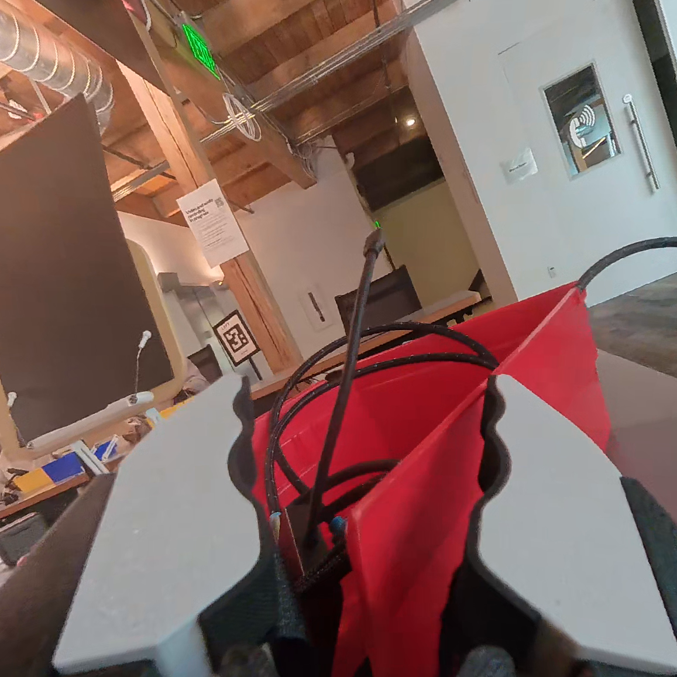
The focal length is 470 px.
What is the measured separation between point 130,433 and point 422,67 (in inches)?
170.69

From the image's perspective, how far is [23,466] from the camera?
3217mm

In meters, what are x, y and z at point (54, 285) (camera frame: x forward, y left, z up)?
(0.726, 0.405, 0.065)

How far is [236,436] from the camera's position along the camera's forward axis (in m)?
0.098

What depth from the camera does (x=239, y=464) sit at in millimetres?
92

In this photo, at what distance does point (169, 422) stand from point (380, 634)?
0.067 meters

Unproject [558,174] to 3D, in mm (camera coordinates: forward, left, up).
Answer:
(4439, -2019, 1432)

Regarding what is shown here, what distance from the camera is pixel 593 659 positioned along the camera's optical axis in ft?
0.174

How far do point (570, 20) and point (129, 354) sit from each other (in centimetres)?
503.6

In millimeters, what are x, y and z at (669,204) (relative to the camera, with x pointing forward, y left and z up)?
(4263, -2975, 1146)

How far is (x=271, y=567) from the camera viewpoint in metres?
0.070

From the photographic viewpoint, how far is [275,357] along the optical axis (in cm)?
304.4

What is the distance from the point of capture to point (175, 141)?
3.023m

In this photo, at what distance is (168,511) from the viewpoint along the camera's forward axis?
0.080 m

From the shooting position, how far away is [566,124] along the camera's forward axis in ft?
14.408
